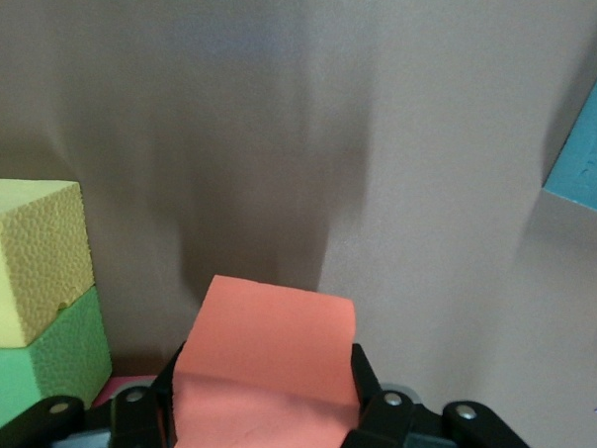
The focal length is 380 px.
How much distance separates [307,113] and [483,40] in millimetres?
87

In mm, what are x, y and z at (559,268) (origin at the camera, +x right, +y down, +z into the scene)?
(147, 25, 214)

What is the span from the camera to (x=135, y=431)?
3.52 inches

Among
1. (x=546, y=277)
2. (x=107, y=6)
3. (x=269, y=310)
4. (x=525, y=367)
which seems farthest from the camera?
(x=525, y=367)

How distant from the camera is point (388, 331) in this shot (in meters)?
0.225

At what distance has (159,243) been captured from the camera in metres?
0.205

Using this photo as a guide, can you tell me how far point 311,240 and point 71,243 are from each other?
0.121 meters

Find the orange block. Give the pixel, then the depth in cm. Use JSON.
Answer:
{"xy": [274, 353], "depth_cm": 12.7}

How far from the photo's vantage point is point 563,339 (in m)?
0.230

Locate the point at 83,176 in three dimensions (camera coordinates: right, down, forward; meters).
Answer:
(-0.109, -0.024, 0.192)

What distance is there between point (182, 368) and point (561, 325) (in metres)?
0.222

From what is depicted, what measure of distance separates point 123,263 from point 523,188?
0.711ft

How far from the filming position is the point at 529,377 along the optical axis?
23.8 centimetres

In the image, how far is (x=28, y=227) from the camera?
15.7 cm

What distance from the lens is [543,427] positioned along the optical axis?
9.92 inches

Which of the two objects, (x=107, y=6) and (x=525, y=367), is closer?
(x=107, y=6)

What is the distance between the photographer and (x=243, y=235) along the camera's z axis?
204 millimetres

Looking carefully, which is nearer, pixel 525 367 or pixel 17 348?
pixel 17 348
